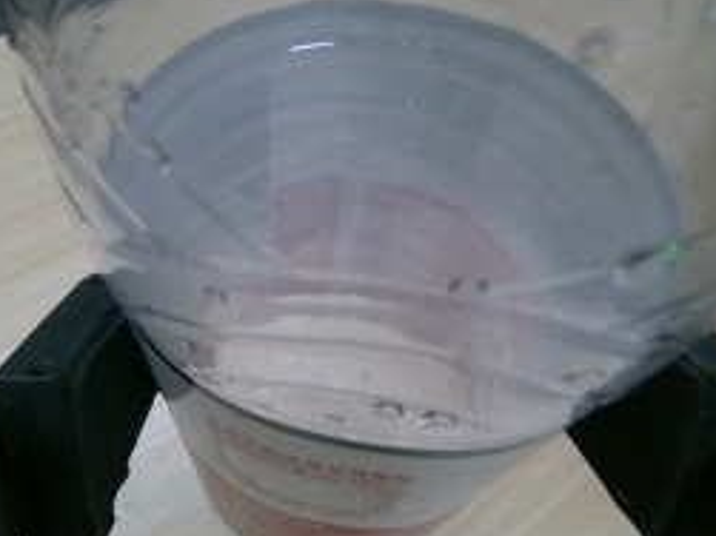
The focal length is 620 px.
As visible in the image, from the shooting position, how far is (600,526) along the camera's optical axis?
0.24m

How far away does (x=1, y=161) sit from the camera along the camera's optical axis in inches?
12.82

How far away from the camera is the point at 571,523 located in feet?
0.78

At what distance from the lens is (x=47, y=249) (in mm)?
293

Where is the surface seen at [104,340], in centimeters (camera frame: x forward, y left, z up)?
(7.6, 3.2, -0.9)

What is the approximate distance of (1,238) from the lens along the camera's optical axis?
29.5 cm

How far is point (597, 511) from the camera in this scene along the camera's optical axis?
0.786 feet

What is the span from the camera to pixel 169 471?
9.24 inches

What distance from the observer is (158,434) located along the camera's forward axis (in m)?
0.24

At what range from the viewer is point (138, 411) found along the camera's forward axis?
0.283 ft

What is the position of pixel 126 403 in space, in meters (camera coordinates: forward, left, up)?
(0.082, 0.032, -0.019)
